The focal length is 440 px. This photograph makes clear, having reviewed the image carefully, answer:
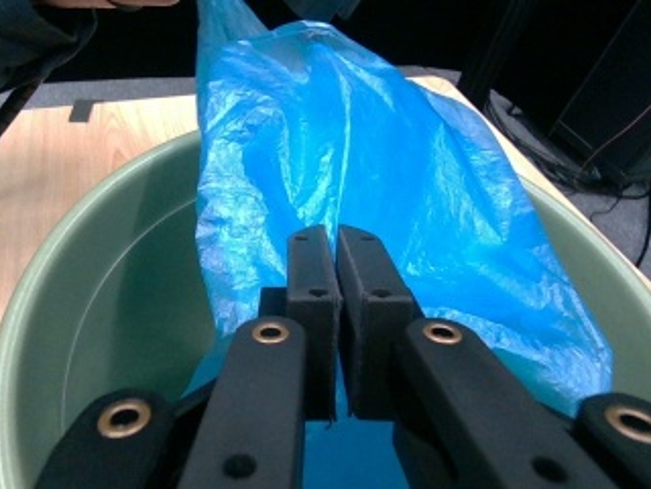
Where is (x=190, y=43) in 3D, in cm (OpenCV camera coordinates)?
(-42.7, -63.2, 135.5)

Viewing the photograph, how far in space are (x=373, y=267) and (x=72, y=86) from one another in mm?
1633

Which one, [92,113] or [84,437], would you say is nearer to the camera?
[84,437]

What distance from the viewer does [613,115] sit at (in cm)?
137.5

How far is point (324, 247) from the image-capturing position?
0.323 feet

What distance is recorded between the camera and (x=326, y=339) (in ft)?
0.257

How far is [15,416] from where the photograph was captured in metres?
0.104

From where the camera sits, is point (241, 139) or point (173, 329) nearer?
point (241, 139)

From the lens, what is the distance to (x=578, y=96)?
55.99 inches

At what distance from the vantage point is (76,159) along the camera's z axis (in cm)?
44.0

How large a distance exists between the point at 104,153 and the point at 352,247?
443mm

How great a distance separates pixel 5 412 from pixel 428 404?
104 millimetres

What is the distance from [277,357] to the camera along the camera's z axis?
65mm

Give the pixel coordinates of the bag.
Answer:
[344, 133]

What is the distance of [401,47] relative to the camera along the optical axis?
153.0 cm

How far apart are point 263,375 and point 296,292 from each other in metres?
0.021

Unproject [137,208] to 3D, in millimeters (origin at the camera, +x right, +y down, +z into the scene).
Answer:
(-76, -14, 172)

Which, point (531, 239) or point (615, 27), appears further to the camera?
point (615, 27)
